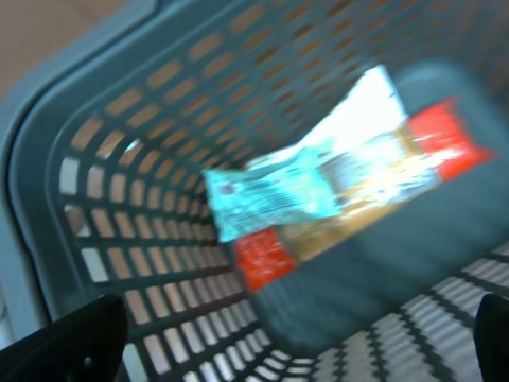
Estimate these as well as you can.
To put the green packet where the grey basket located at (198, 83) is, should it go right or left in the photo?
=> Left.
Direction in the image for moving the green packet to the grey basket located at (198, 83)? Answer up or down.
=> Up.
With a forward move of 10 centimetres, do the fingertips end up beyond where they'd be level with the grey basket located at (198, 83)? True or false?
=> False.
